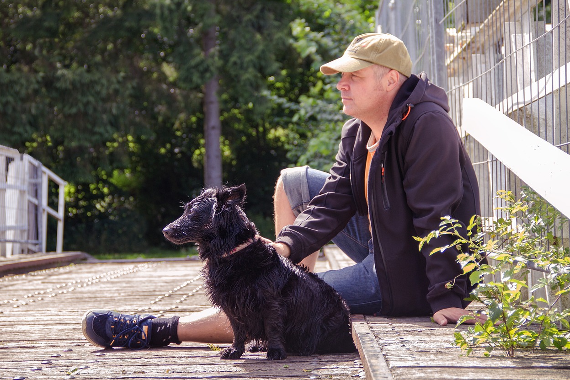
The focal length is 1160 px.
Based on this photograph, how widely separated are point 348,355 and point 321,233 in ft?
2.18

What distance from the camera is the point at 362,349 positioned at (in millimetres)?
3618

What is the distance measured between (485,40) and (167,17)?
21770 mm

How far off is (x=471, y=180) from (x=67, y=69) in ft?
76.4

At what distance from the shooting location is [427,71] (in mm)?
7568

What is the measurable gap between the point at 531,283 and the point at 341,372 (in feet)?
5.52

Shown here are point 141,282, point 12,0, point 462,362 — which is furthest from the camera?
point 12,0

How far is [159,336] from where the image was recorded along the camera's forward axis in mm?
5307

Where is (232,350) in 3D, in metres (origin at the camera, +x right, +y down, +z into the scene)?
(-0.21, 0.65, 4.71)

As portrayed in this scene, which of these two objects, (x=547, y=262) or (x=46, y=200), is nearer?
(x=547, y=262)

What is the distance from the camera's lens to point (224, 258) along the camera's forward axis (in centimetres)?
450

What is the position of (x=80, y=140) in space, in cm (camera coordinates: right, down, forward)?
(-476, -116, 2697)

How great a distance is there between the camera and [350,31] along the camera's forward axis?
18.1 m

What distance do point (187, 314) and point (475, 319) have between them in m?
3.32

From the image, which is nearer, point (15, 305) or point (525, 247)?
point (525, 247)

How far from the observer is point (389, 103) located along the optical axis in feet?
16.5

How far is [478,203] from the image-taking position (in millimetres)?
4895

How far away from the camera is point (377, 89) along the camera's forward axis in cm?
497

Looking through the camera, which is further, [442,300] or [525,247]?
[442,300]

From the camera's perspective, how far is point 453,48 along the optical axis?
7.01 metres

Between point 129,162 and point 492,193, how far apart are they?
26097 mm

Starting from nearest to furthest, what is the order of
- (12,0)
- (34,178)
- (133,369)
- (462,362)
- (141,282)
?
(462,362) → (133,369) → (141,282) → (34,178) → (12,0)

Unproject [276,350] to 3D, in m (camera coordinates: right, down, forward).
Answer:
(-0.03, 0.63, 4.56)
